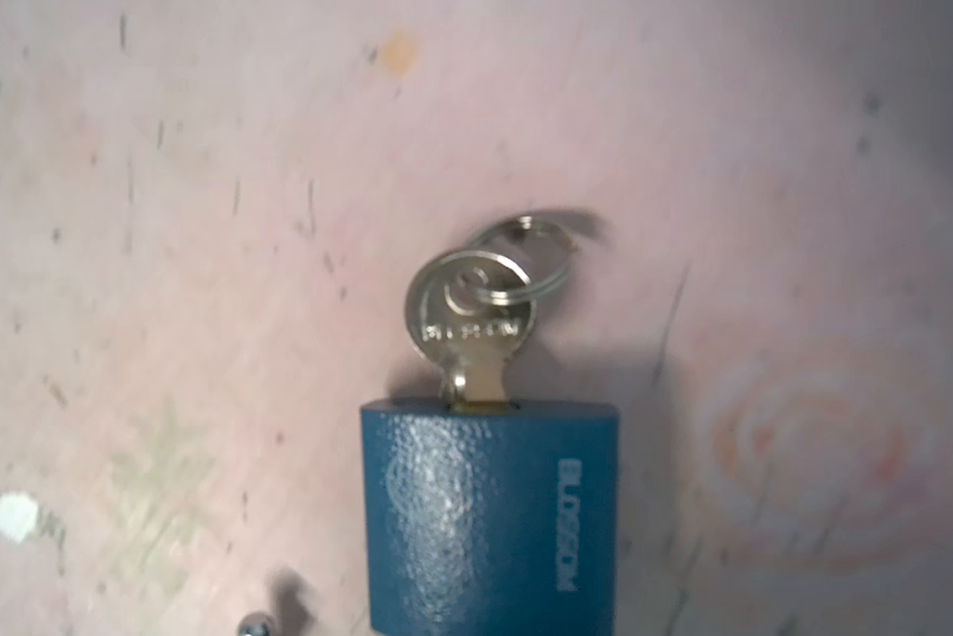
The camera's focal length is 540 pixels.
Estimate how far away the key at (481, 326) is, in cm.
8.1
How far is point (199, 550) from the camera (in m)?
0.101
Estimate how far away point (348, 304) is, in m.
0.092
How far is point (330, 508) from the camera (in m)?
0.096
